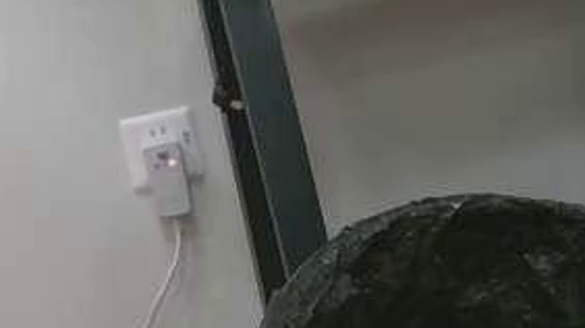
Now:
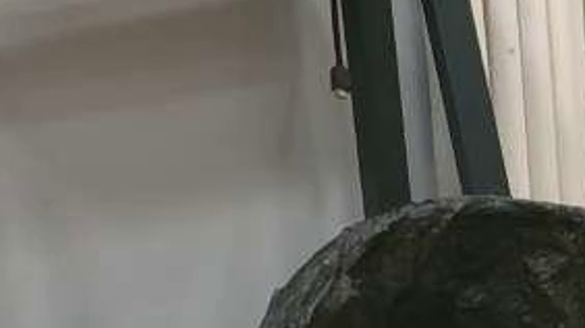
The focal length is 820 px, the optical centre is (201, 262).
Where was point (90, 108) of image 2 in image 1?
[410, 63]
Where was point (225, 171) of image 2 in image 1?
[537, 114]
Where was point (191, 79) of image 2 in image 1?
[505, 28]
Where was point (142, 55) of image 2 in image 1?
[457, 8]
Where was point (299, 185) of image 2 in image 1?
out of view
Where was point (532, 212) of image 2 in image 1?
on the gripper
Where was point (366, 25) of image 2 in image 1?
out of view
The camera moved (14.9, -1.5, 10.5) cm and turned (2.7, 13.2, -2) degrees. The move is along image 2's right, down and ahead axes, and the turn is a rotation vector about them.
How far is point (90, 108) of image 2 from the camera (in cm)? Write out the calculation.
Match in image 1: (410, 63)
Lens distortion: small
Corrected for the turn = (410, 63) rotated by (-2.7, -13.2, 2) degrees = (221, 113)
Shift in x = 221 - 90 = 131 px
Pixels from centre = 221 - 201 = 20 px
Depth = (focal length * move right - pixels from centre * move ahead) / shift = (820 * 14.9 - 20 * 10.5) / 131 = (12218 - 210) / 131 = 12008 / 131 = 91.7 cm
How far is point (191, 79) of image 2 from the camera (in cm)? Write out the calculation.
Match in image 1: (505, 28)
Lens distortion: small
Corrected for the turn = (505, 28) rotated by (-2.7, -13.2, 2) degrees = (308, 88)
Shift in x = 308 - 191 = 117 px
Pixels from centre = 308 - 201 = 107 px
Depth = (focal length * move right - pixels from centre * move ahead) / shift = (820 * 14.9 - 107 * 10.5) / 117 = (12218 - 1123.5) / 117 = 11094.5 / 117 = 94.8 cm
